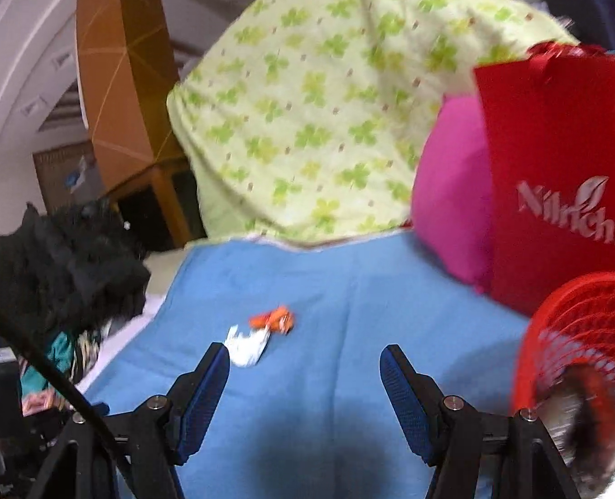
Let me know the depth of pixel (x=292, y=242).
84.1 cm

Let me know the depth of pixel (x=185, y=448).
5.9 cm

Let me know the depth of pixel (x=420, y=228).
57.7 cm

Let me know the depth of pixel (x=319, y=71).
88.6 cm

